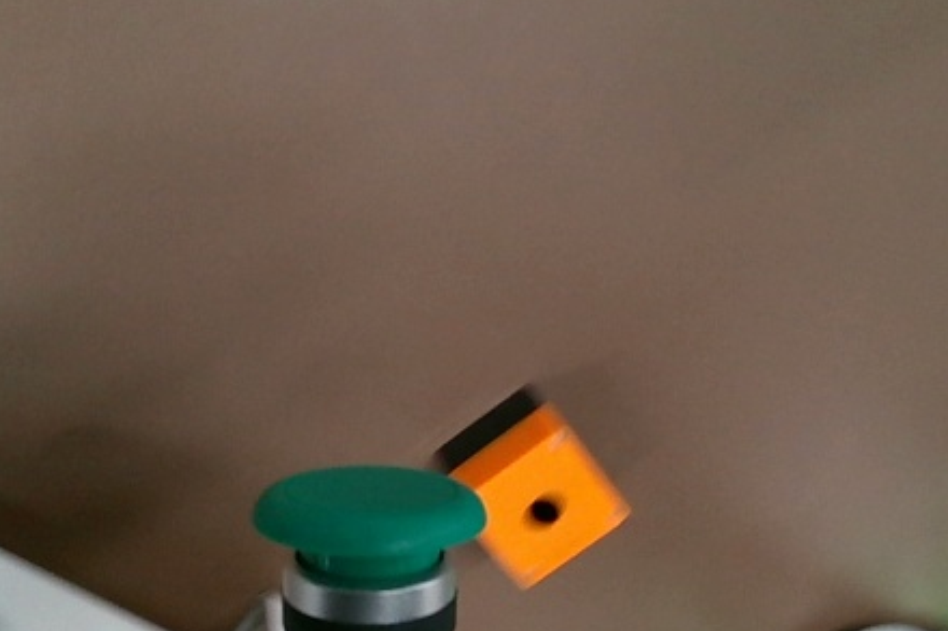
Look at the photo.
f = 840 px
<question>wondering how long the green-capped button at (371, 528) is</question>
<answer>3.6 cm</answer>
